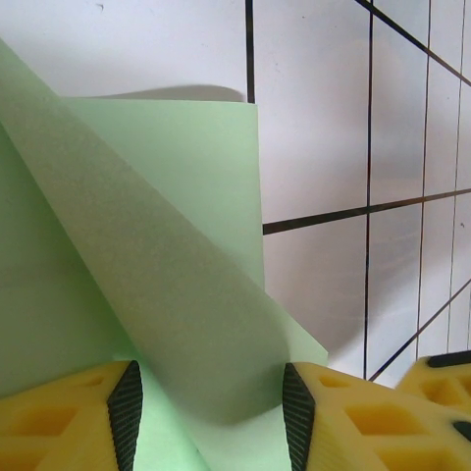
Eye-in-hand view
Locate any paper and estimate the distance from the camera (cm). (Use "skip" if it's out of view.)

x=89, y=244, 8.0 cm

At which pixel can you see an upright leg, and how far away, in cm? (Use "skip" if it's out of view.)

skip

